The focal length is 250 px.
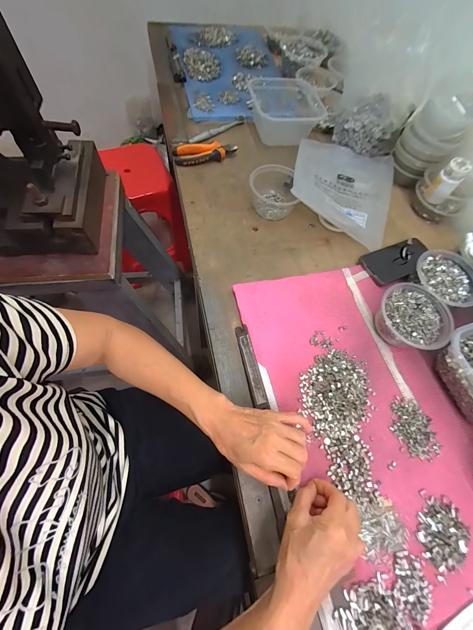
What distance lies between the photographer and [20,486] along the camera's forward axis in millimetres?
212

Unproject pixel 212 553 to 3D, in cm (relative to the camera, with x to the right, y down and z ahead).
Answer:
(-3.7, 37.9, 40.5)

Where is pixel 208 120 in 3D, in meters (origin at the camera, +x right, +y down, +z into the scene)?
(-0.072, -0.507, 0.666)

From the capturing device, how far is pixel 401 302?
0.423 metres

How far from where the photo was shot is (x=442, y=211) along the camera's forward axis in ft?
1.869

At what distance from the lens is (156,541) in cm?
40.3

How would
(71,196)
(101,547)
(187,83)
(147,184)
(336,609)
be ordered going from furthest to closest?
(147,184), (187,83), (71,196), (101,547), (336,609)

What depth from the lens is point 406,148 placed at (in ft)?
1.955

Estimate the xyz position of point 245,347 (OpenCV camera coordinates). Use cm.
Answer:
(1.4, 5.3, 41.6)

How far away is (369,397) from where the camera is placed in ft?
1.319

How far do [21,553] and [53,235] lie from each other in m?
0.450

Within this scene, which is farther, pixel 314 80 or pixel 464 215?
pixel 314 80

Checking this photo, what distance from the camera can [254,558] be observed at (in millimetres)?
319

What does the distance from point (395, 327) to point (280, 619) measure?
0.381 metres

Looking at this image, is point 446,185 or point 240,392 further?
point 446,185

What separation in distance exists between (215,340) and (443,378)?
376 millimetres

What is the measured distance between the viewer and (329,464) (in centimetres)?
35.7

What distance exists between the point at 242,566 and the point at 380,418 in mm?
316

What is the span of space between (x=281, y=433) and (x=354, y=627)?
8.71 inches

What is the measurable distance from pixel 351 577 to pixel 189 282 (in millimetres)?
993

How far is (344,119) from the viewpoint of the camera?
1.948ft

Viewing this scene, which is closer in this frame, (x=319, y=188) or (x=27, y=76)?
(x=27, y=76)

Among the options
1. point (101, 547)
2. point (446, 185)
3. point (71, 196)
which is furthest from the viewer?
point (446, 185)
